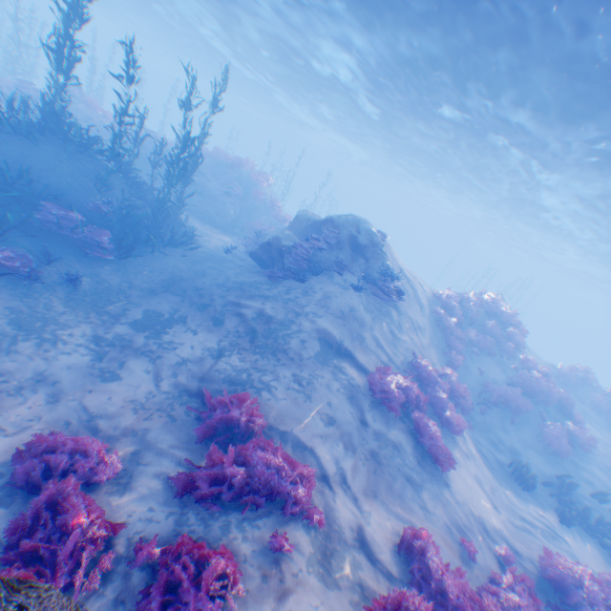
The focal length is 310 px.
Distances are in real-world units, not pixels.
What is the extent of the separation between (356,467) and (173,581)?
442cm

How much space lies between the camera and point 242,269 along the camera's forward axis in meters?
13.7

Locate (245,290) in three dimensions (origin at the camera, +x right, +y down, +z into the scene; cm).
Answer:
(-222, -55, 1135)

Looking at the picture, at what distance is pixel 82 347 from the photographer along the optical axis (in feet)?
25.6

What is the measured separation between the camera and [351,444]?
24.9 feet

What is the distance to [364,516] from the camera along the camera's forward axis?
20.4 feet

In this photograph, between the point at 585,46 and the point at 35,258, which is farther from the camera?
the point at 585,46

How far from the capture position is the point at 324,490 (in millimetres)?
6309

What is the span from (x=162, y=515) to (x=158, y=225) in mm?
11569

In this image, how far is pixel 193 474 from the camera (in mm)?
5273

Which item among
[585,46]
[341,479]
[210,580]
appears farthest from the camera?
[585,46]

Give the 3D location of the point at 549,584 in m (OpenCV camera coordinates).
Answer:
(5.57, 6.37, 6.97)

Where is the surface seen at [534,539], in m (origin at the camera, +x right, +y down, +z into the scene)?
(6.67, 6.84, 8.91)

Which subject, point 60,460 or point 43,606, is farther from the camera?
point 60,460

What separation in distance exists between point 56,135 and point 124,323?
774 centimetres

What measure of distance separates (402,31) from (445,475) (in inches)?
711

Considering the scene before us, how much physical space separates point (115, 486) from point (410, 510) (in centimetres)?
615

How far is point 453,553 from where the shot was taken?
6641mm

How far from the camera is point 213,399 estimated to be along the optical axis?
22.6 feet

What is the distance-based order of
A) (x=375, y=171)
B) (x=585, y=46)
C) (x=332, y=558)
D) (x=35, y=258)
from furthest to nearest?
(x=375, y=171)
(x=585, y=46)
(x=35, y=258)
(x=332, y=558)

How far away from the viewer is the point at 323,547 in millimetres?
4973

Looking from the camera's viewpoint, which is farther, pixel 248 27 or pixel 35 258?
pixel 248 27

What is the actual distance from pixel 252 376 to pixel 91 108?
74.6 ft
